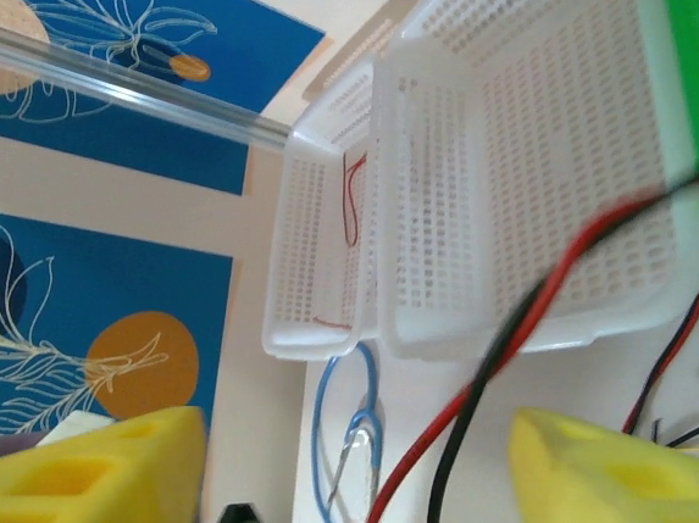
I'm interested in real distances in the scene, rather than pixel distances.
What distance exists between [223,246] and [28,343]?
1.001ft

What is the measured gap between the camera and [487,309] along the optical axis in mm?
451

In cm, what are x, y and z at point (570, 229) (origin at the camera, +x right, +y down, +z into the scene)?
(18.0, -2.6, 39.0)

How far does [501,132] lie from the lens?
18.87 inches

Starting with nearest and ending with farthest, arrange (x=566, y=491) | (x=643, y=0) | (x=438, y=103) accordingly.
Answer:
(x=566, y=491)
(x=643, y=0)
(x=438, y=103)

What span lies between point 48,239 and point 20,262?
1.83 inches

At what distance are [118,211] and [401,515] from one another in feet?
1.894

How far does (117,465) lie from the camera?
0.228 ft

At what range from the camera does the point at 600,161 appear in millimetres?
376

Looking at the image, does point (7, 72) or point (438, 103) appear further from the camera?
point (7, 72)

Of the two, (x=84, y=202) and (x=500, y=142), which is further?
(x=84, y=202)

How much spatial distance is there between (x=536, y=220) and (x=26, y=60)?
0.719 metres

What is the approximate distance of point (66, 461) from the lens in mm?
73

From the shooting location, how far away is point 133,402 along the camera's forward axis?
693mm

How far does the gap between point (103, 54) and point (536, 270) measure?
672mm

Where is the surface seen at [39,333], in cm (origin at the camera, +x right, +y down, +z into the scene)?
(-42.3, 9.8, 65.1)

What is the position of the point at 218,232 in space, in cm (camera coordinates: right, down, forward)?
(-21.7, -4.9, 80.0)

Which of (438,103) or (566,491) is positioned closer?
(566,491)

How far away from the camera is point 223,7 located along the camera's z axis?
59.1cm

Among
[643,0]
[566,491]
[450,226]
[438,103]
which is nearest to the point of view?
[566,491]

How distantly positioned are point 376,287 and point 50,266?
0.490 metres

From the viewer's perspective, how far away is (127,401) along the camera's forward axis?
0.688 metres

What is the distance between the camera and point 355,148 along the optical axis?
73.3cm
